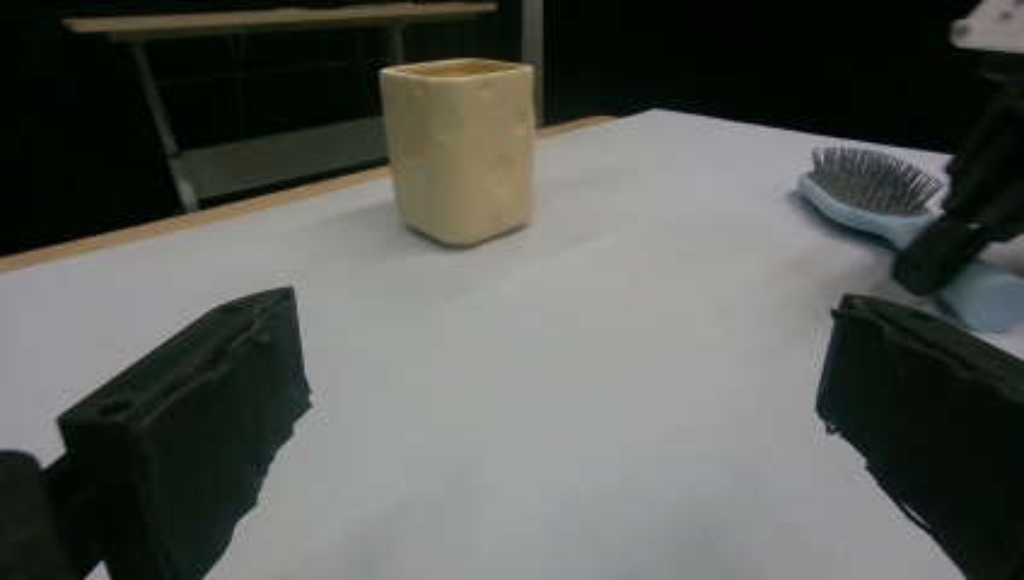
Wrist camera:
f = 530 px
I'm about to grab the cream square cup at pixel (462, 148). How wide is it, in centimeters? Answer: about 10.0 cm
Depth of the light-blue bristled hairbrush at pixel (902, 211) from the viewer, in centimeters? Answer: about 37.1 cm
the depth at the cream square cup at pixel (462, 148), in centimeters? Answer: about 32.6 cm
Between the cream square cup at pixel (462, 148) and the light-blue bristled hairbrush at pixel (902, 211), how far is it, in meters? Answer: about 0.314 m
